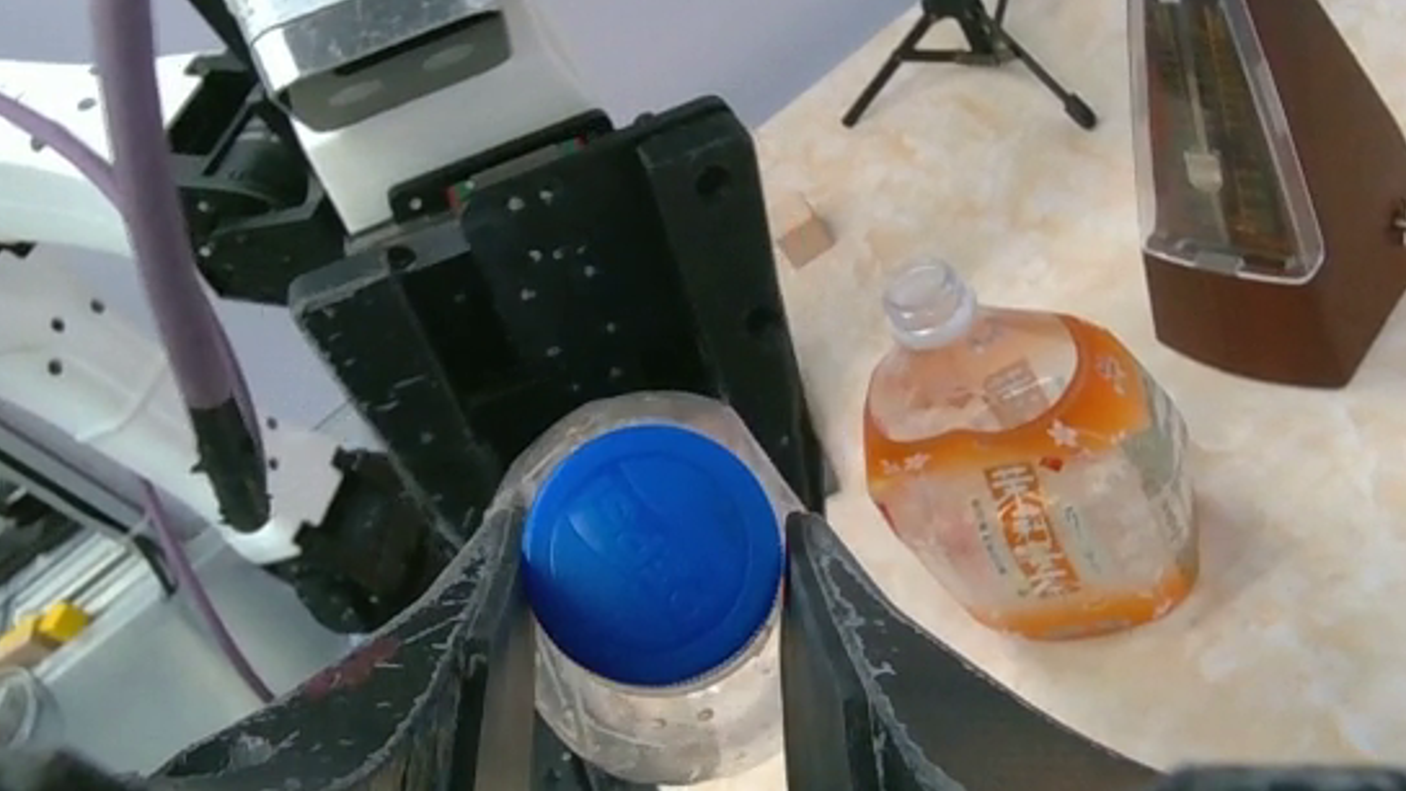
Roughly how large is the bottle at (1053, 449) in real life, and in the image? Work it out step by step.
True span ≈ 11.8 cm
Edges: (864, 449), (1185, 449)
Span in pixels = 1185 - 864 = 321 px
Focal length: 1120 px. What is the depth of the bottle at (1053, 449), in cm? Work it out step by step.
Distance = focal length × true span / span in pixels = 1120 × 11.8 / 321 = 41.2 cm
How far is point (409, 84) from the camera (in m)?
0.206
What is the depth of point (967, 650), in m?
0.512
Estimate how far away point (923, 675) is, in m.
0.091
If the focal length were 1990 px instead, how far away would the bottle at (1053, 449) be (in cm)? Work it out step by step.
Distance = focal length × true span / span in pixels = 1990 × 11.8 / 321 = 73.2 cm
